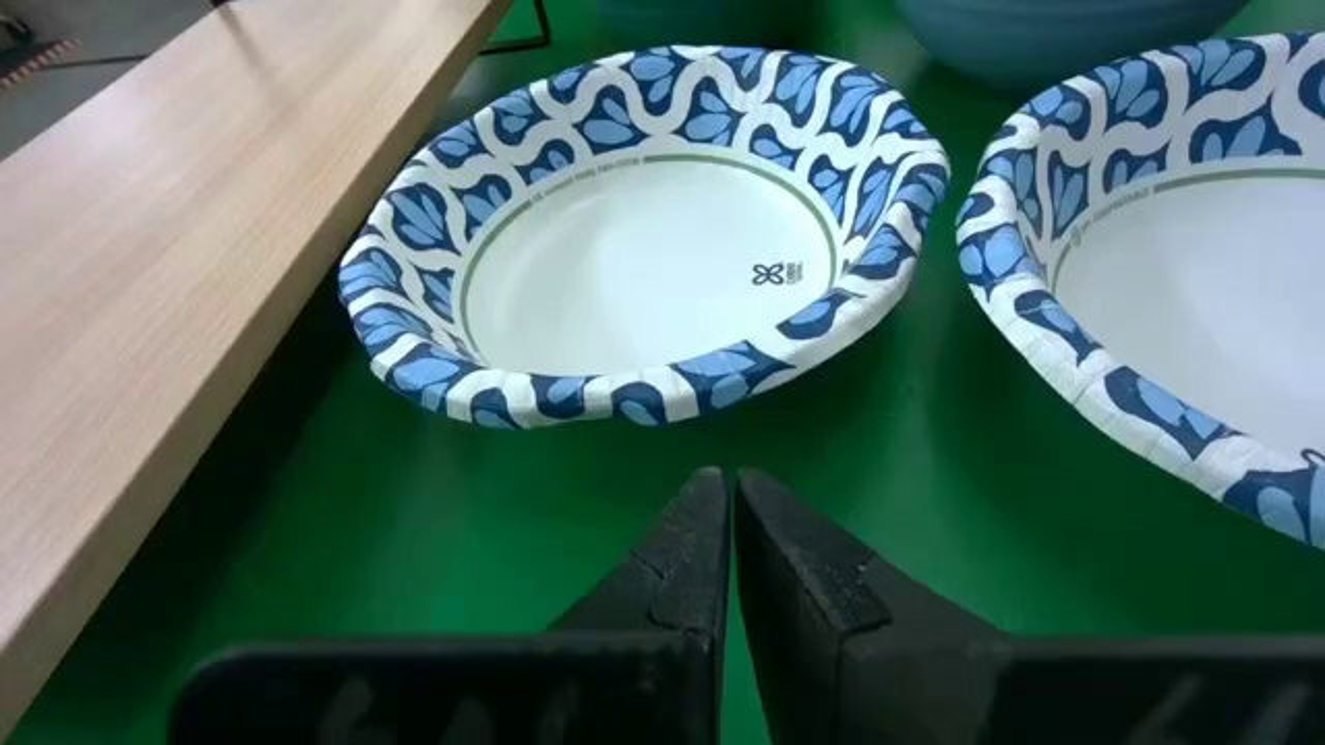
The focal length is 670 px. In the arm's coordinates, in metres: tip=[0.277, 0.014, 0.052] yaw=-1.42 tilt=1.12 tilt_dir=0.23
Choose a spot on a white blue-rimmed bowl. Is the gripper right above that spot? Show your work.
White blue-rimmed bowl: at (636, 245)
Where the gripper would land: (752, 634)
Offset right in the picture ~ -0.029 m
Offset up in the picture ~ 0.140 m
Picture right, in the arm's axes = (cos(yaw), sin(yaw)) = (cos(-1.42), sin(-1.42)) = (0.150, -0.989)
Picture up, in the arm's axes = (-sin(yaw), cos(yaw)) = (0.989, 0.150)
Move = offset right * picture right + offset up * picture up = -0.029 * (0.150, -0.989) + 0.140 * (0.989, 0.150) = (0.134, 0.050) m
New position = tip + move = (0.277, 0.014) + (0.134, 0.050) = (0.411, 0.064) m
Distance to move = sqrt(0.134**2 + 0.050**2) = 0.143 m
Lined up (within 0.02 m)? 0.143 >= 0.02, so no
